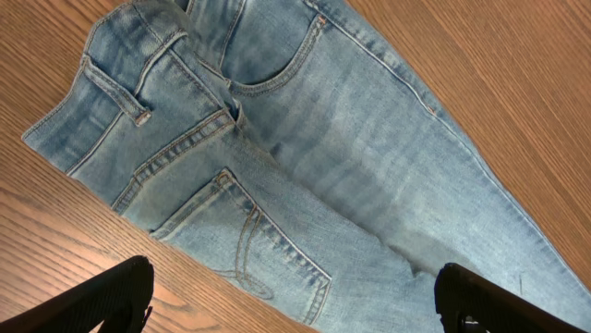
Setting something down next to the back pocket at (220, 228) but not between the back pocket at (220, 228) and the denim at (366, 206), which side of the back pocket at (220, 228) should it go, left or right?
Left
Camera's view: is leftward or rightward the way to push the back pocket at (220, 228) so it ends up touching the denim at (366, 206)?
Rightward
